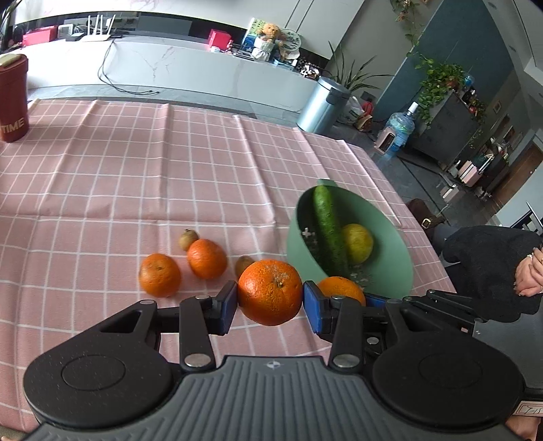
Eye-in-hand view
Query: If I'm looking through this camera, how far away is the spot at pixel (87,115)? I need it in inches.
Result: 14.5 in
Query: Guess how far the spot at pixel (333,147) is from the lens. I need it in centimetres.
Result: 66.7 cm
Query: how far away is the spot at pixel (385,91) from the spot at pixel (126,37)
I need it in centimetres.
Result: 234.2 cm
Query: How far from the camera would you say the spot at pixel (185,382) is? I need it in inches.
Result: 2.0 in
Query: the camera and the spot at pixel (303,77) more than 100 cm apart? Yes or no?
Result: yes
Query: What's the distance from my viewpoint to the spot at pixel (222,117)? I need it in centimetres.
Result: 54.1 cm
